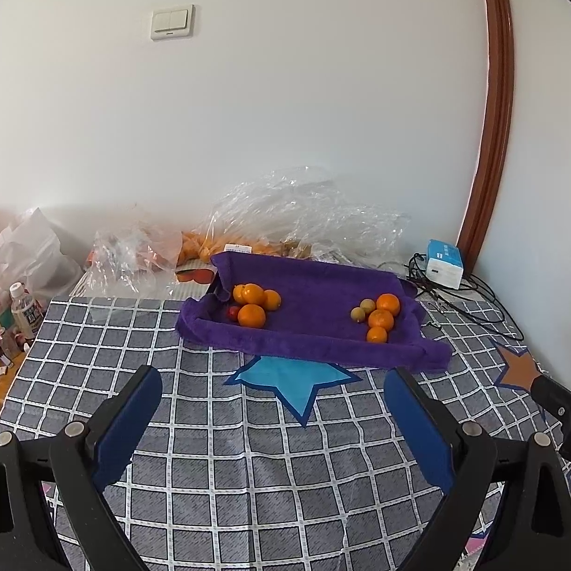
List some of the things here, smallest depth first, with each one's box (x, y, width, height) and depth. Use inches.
- orange fruit: [366, 327, 21, 16], 15.4 in
- orange fruit: [237, 304, 29, 25], 15.8 in
- orange fruit: [368, 309, 26, 22], 16.3 in
- orange fruit: [242, 283, 23, 23], 16.8 in
- purple towel: [176, 252, 276, 119], 17.3 in
- orange fruit: [376, 293, 25, 23], 17.4 in
- orange fruit: [262, 289, 20, 22], 17.5 in
- clear plastic bag: [85, 222, 97, 77], 18.5 in
- blue white box: [426, 240, 37, 49], 22.0 in
- clear plastic bag: [200, 167, 210, 101], 23.5 in

